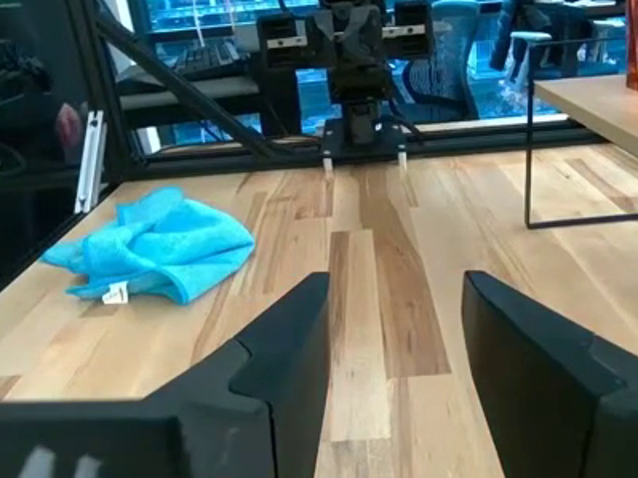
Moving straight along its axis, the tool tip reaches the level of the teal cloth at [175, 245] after 13.7 inches.
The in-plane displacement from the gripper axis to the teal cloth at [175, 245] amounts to 7.1 inches left and 5.9 inches down.
